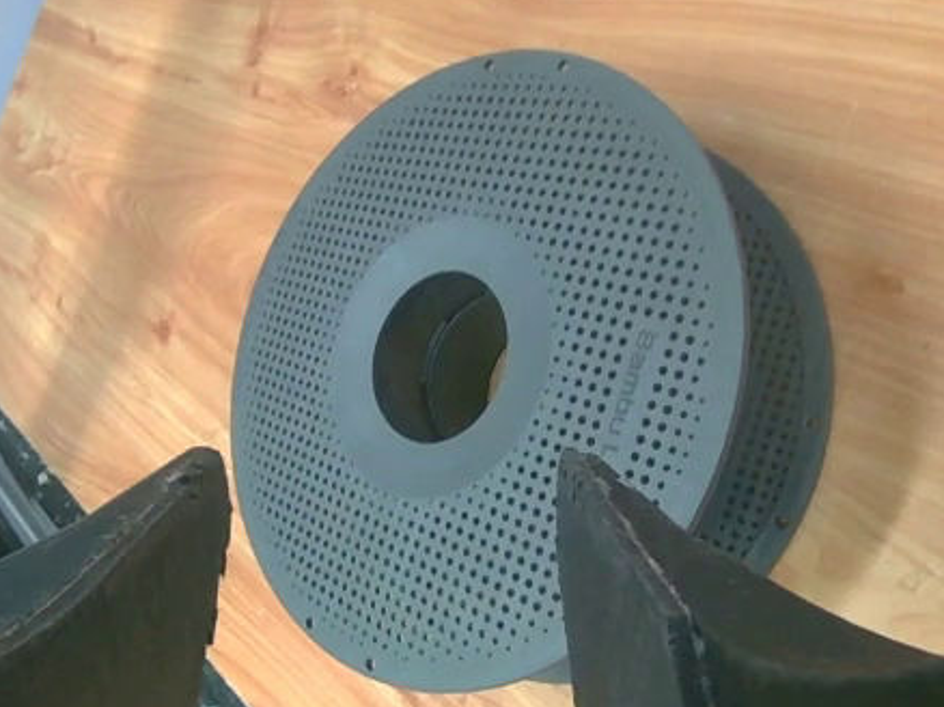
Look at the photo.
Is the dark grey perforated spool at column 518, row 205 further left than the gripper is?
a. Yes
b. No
b
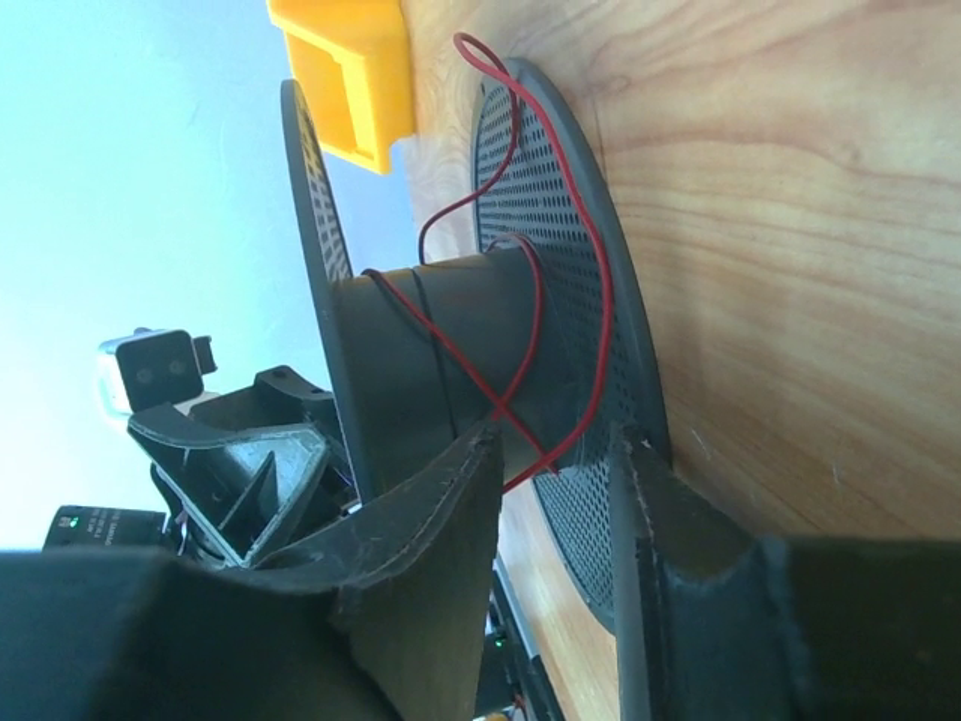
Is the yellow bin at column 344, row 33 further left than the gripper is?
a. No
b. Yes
b
